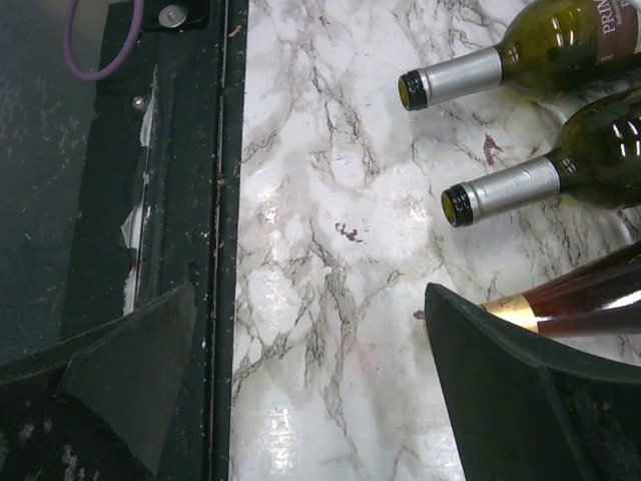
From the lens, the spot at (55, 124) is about 37.7 centimeters away.
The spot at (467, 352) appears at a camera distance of 10.3 centimeters.
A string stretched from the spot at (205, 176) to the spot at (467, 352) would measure 29.1 centimeters.
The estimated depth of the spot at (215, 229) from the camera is 32.8 centimeters.
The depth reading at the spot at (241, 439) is 27.4 centimeters.
